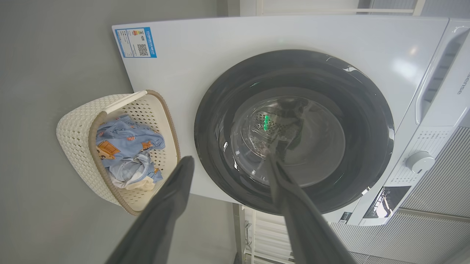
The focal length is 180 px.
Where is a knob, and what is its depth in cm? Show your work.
Location: (419, 161)
Endpoints: (411, 170), (428, 153)
Apparent span = √((428 - 411)² + (170 - 153)²) = 24 px
Real span ≈ 5.3 cm
Depth = focal length × real span / apparent span = 180 × 5.3 / 24 = 39.8 cm
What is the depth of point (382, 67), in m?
0.30
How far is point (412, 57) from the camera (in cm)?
28.6
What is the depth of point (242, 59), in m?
0.35
